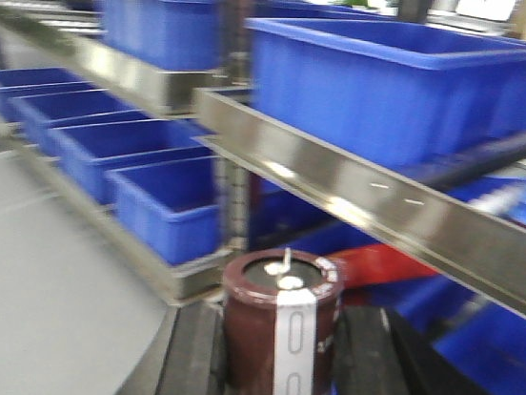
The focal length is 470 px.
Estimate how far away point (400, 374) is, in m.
0.094
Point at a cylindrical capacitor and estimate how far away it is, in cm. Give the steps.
Pixel: (281, 295)
Edges: (228, 348), (331, 348)
Apparent span = 331 − 228 = 103 px
True span ≈ 2.5 cm
Distance from the camera = focal length × true span ÷ apparent span = 470 × 2.5 ÷ 103 = 11.4 cm
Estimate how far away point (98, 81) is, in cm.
119.9
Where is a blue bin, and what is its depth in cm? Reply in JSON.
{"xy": [177, 234], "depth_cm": 125.3}
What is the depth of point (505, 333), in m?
1.133
